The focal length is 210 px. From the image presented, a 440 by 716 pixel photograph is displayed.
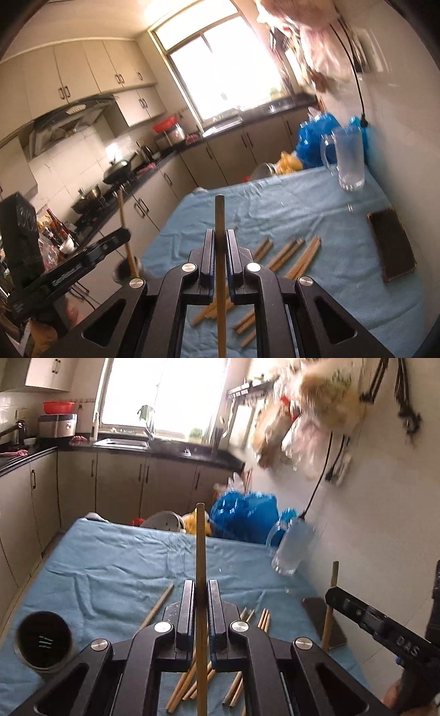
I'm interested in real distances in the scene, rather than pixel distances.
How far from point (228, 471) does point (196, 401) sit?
87.7 cm

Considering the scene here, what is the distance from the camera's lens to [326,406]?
1.545 feet

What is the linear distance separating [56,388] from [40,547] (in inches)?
53.39

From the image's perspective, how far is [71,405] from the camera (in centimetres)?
116.0

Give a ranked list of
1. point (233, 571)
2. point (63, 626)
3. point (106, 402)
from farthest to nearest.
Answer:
1. point (106, 402)
2. point (233, 571)
3. point (63, 626)

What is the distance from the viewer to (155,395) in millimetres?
1539

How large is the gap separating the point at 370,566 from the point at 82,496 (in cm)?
176.1

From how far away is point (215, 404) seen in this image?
1.657 metres

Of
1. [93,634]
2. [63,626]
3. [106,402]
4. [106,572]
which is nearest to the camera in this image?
[63,626]

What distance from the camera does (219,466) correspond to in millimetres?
1435

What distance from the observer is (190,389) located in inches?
62.23

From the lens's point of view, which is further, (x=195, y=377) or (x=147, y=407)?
(x=195, y=377)

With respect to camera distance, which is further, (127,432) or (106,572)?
(127,432)

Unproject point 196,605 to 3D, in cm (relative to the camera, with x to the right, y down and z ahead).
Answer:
(-1.3, 3.9, 11.3)

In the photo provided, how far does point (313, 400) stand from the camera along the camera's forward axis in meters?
0.487

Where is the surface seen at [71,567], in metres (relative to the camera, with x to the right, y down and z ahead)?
(-0.316, 0.068, 0.355)

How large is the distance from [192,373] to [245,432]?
884 mm

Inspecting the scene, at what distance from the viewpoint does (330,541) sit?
0.648 m

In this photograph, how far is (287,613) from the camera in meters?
0.444

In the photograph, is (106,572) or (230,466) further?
(230,466)

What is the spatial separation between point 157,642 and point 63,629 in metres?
0.202

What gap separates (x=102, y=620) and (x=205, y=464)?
51.38 inches

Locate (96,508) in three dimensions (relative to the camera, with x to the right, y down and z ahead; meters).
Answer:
(-0.963, -0.220, 1.397)
